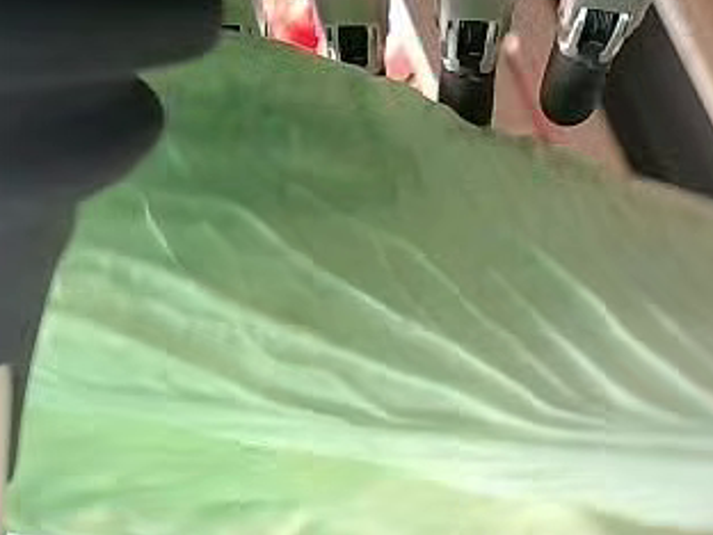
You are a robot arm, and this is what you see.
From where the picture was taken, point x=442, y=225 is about 4.7 in away.
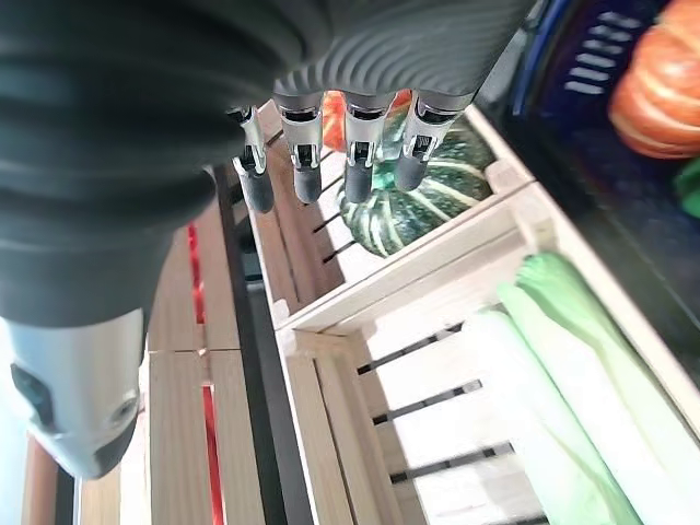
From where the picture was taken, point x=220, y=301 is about 21.7 in away.
